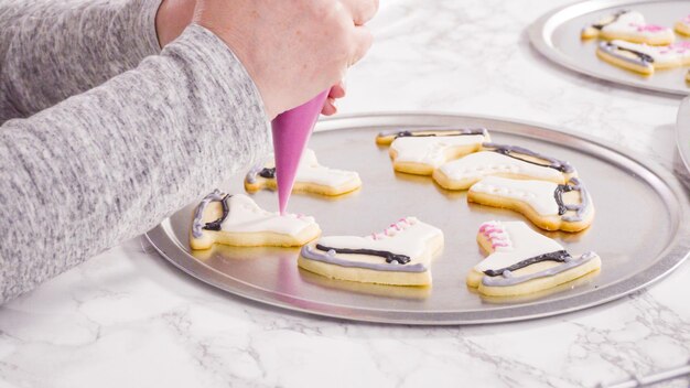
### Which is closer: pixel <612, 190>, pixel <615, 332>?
Pixel <615, 332>.

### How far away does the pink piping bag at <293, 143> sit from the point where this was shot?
989 mm.

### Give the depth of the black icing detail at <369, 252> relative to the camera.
1002 mm.

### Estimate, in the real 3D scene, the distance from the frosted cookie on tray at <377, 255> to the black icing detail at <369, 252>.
5 mm.

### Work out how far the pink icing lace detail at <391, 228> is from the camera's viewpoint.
1035 mm.

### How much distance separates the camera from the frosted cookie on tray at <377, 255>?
1001 mm.

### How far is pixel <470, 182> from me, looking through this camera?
1120 mm.

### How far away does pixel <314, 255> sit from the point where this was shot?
1003 mm.

